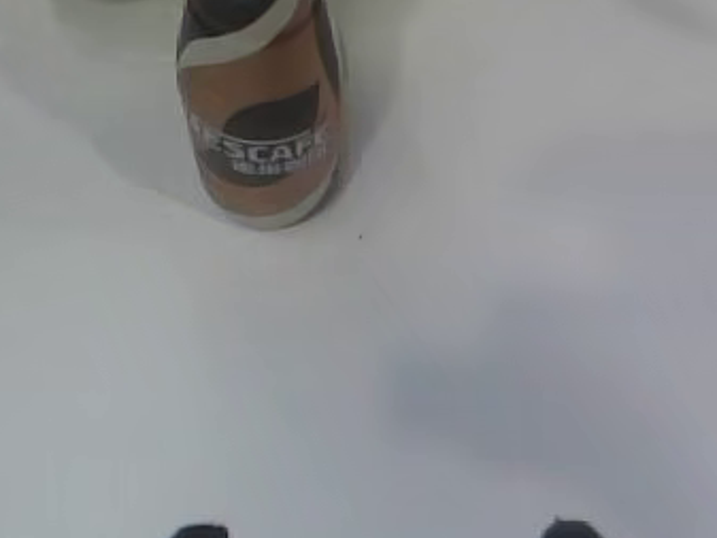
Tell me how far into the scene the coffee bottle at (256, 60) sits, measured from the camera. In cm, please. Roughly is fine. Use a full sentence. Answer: The distance between the lens and the coffee bottle at (256, 60) is 32cm.
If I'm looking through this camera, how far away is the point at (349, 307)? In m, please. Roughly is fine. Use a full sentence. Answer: The point at (349, 307) is at a depth of 0.39m.
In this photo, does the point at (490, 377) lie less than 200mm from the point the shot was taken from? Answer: No.
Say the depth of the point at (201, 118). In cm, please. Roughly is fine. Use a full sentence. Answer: Along the camera's viewing axis, the point at (201, 118) is 35cm out.
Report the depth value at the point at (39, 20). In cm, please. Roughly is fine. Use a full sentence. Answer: In camera coordinates, the point at (39, 20) has a depth of 45cm.
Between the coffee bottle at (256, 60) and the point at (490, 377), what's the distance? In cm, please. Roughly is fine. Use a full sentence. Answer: Taking depth into account, the coffee bottle at (256, 60) and the point at (490, 377) are 14cm apart.
